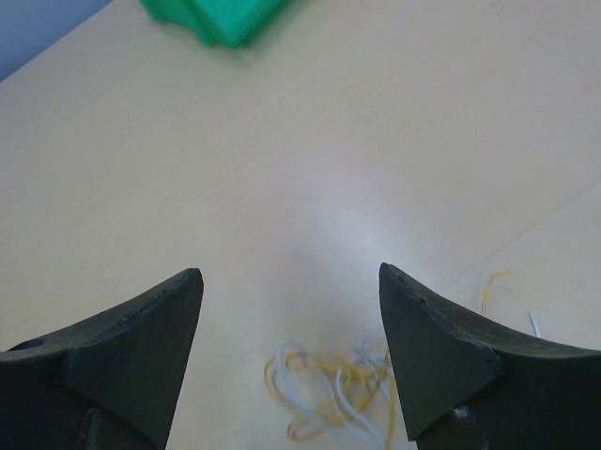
The distance from the camera to the spot at pixel (231,41) minus the distance to the spot at pixel (94,372) comes out to 22.3 cm.
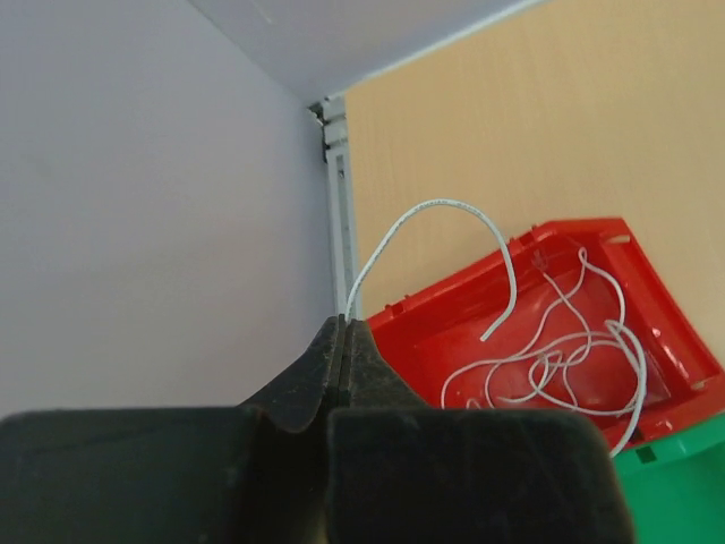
The distance from the camera to the spot at pixel (591,27) minus the distance to the spot at pixel (28,125) comes out to 11.6 cm.
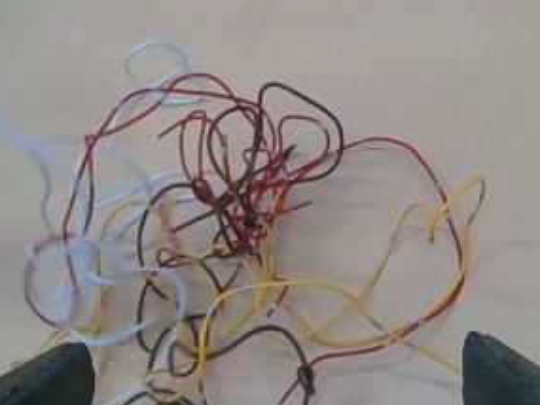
The distance from the camera to the spot at pixel (273,44) minus the distance to the spot at pixel (499,21) comes out to 6.4 cm.
